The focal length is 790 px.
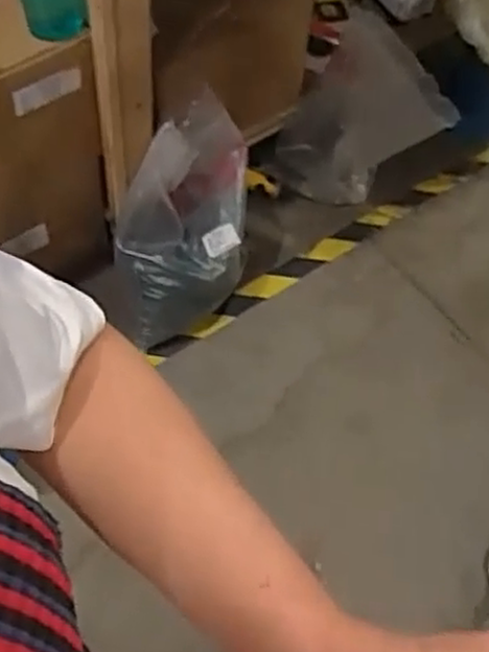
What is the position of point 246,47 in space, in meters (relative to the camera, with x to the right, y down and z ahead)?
(0.002, -0.523, 1.480)

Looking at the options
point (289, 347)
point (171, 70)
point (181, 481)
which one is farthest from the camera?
point (289, 347)

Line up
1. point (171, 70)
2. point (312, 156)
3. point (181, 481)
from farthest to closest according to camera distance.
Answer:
point (312, 156), point (171, 70), point (181, 481)

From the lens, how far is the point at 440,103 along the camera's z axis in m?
1.599

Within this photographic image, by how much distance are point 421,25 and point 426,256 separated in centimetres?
60.3

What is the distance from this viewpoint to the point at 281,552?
310 mm

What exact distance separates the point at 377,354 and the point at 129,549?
1.266m

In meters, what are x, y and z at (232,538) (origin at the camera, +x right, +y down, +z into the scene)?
(-0.005, 0.084, 0.313)

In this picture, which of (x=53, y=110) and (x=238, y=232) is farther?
(x=238, y=232)

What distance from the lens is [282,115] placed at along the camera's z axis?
1.669 m

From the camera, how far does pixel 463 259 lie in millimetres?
1668

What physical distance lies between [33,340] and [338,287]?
4.449 ft

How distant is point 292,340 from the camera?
1581mm

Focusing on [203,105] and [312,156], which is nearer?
[203,105]

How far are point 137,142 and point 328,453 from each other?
0.660 m

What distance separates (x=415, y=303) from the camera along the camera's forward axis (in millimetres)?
1621

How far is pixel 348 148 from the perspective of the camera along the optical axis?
1712 millimetres

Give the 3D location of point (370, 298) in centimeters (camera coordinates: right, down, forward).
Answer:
(25.5, -5.7, 162.3)

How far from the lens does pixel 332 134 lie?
1.700 meters

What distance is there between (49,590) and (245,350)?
1304 millimetres

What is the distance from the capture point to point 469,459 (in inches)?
57.09

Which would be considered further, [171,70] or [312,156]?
[312,156]

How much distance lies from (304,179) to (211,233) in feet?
1.410
